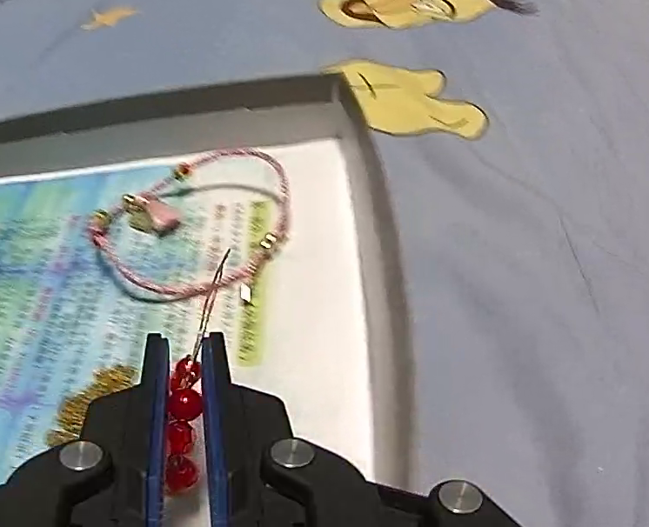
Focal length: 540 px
Which sits further from the lens, the shallow grey tray @ (360, 138) or the surface at (226, 510)?
a: the surface at (226, 510)
b: the shallow grey tray @ (360, 138)
b
the camera and the surface at (280, 189) more than 90 millimetres apart?
a: Yes
b: No
a
I'd like the distance from the camera to the surface at (218, 267).
a: 101 millimetres
b: 53 millimetres
c: 194 millimetres
d: 28 millimetres
c
Which is nearer in depth, the surface at (88, 202) or the surface at (37, 60)?
a: the surface at (37, 60)
b: the surface at (88, 202)
b
Given 90 millimetres, is the surface at (33, 473) nearer the camera than that?
a: No
b: Yes
b
distance camera the surface at (341, 208)
a: 209 millimetres
b: 105 millimetres
c: 53 millimetres
d: 27 millimetres
a
Distance, the surface at (218, 267) to the shallow grey tray @ (360, 138)?
a: 71 millimetres
b: 42 millimetres
c: 118 millimetres
a
